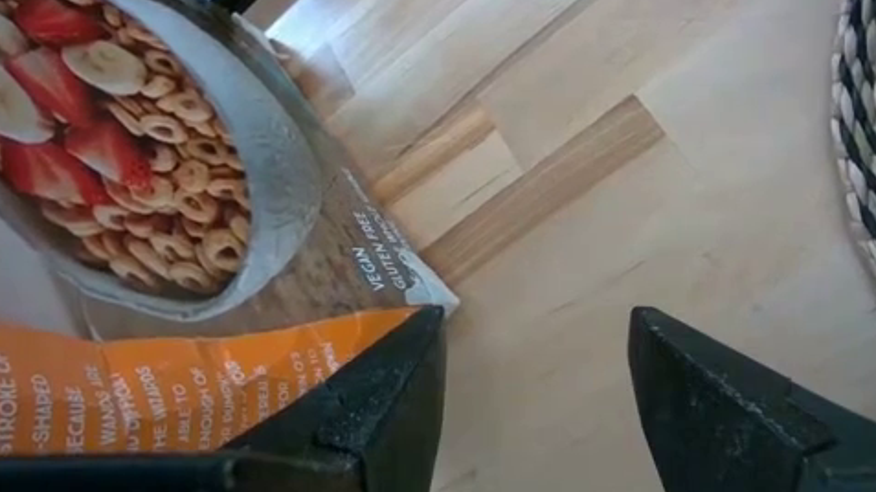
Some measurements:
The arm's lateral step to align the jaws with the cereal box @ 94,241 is 0.106 metres to the left.
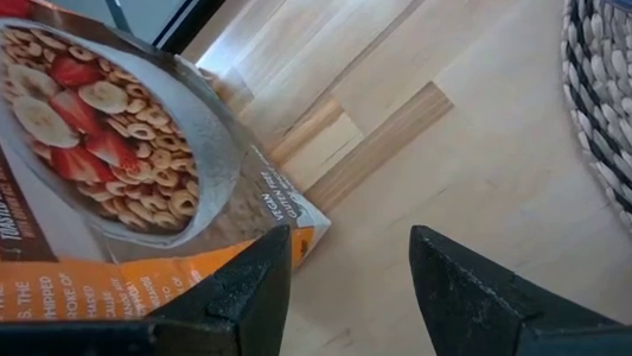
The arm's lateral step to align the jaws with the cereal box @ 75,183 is 0.106 metres to the left.
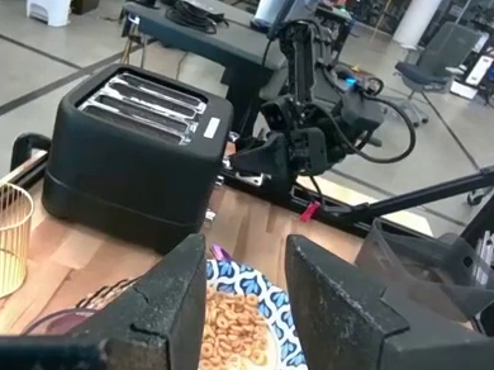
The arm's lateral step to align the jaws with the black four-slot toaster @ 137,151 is 0.100 metres to the left.
